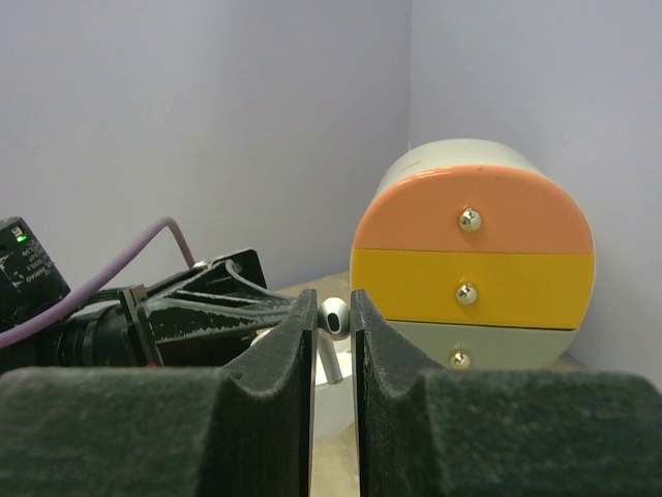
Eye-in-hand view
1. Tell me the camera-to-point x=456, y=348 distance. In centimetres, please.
42 cm
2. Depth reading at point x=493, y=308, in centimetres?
39 cm
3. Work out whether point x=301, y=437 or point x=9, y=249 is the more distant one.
point x=9, y=249
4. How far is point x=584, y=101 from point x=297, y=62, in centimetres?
40 cm
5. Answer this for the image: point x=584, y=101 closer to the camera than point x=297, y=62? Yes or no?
yes
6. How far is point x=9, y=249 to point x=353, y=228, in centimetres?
59 cm
